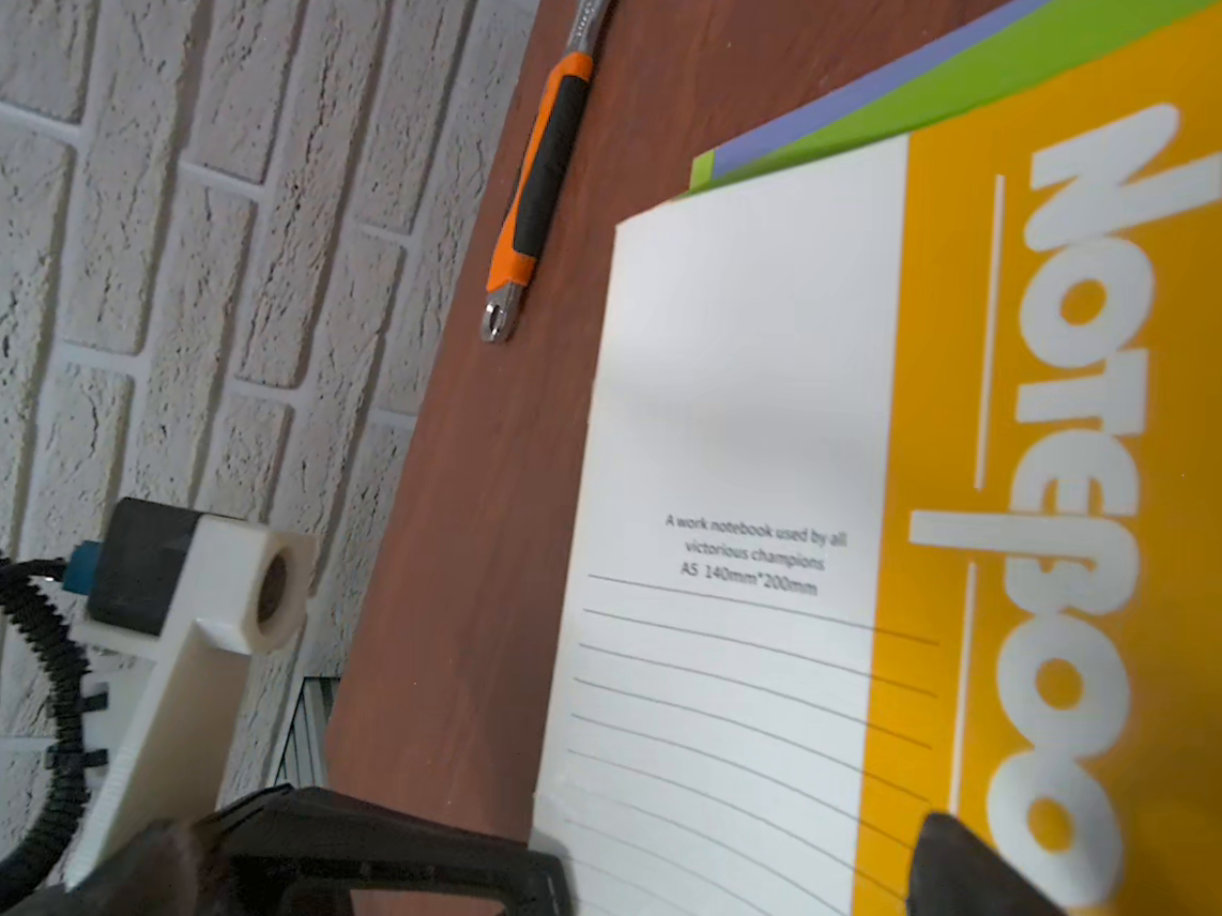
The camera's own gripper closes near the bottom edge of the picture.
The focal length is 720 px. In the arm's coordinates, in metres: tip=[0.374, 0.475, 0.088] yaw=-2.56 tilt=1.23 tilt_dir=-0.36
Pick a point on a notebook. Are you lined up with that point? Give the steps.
Notebook: at (742, 375)
Going straight down, the gripper lands at: (895, 843)
Gap right in the picture ≈ -0.021 m
Gap up in the picture ≈ 0.097 m
Picture right, in the arm's axes = (cos(yaw), sin(yaw)) = (cos(-2.56), sin(-2.56)) = (-0.836, -0.549)
Picture up, in the arm's axes = (-sin(yaw), cos(yaw)) = (0.549, -0.836)
Move = gap right × picture right + gap up × picture up = -0.021 × (-0.836, -0.549) + 0.097 × (0.549, -0.836) = (0.071, -0.070) m
Goal = tip + move = (0.374, 0.475) + (0.071, -0.070) = (0.445, 0.405) m
Distance to move = √(0.071² + (-0.070)²) = 0.100 m
Lined up (within 0.02 m)? 0.100 ≥ 0.02, so no
